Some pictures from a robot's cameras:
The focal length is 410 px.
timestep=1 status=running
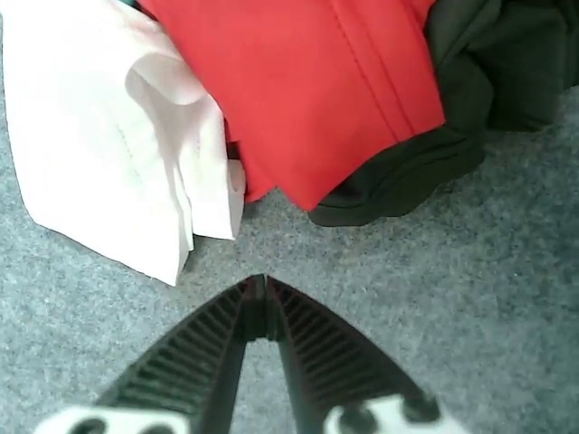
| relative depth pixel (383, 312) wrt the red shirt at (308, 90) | 0.066 m |
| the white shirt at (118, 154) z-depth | 0.141 m |
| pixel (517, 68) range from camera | 0.144 m |
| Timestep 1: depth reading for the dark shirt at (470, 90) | 0.143 m |
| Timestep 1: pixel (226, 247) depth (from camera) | 0.189 m |
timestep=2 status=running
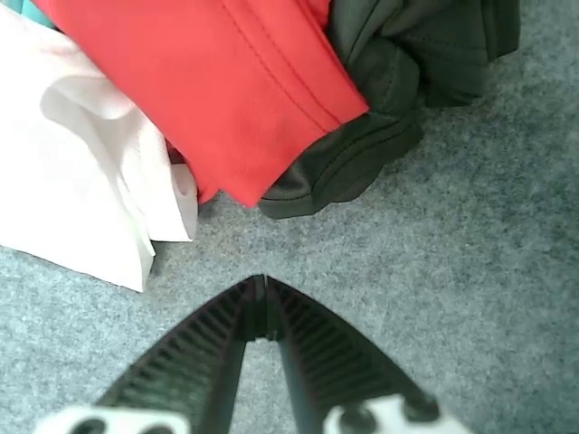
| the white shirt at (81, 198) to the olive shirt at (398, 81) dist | 0.125 m |
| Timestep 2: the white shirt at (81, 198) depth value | 0.155 m |
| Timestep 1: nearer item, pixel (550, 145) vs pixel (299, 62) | pixel (299, 62) |
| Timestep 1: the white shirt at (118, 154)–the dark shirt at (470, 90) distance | 0.123 m |
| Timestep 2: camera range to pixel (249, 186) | 0.147 m |
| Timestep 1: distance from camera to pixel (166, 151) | 0.143 m |
